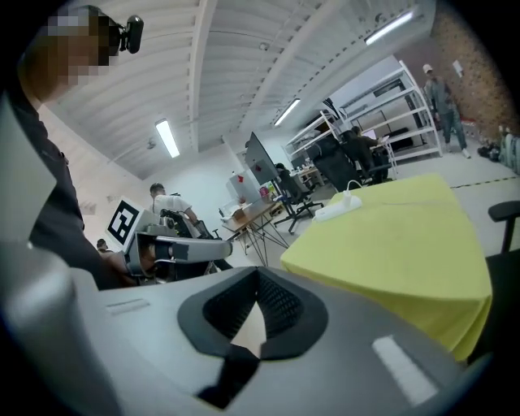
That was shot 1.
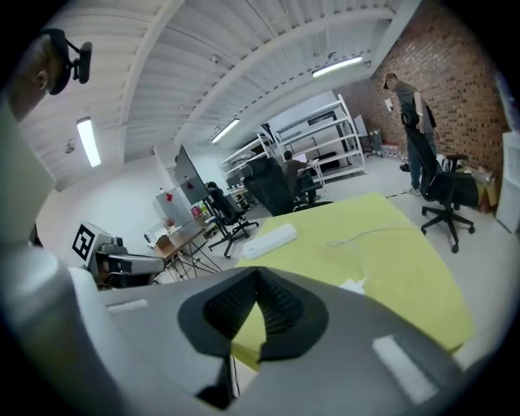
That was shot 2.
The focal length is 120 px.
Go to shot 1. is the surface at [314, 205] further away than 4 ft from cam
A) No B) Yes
B
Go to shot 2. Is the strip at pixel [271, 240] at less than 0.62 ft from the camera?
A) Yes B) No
B
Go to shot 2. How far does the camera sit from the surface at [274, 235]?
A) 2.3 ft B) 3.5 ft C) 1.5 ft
C
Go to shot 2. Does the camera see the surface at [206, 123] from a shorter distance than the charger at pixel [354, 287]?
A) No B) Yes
A
